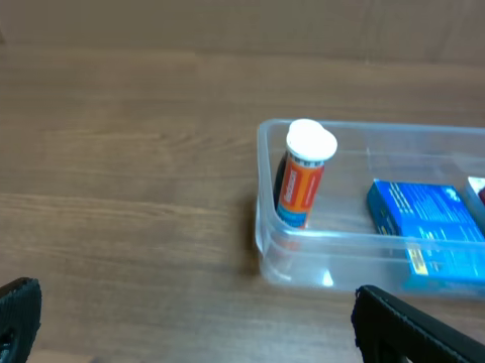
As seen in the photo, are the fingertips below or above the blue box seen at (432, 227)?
below
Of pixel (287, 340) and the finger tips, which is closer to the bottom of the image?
pixel (287, 340)
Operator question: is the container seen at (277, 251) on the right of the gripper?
yes
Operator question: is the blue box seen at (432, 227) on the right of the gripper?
yes
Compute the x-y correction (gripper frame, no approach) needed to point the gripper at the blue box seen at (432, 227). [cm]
right: 21.8 cm, then down: 9.7 cm
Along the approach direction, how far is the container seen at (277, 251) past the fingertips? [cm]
13.1 cm
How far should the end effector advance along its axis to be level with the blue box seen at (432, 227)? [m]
0.181 m
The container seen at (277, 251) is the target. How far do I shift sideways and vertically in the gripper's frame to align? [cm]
right: 6.2 cm, then down: 8.5 cm
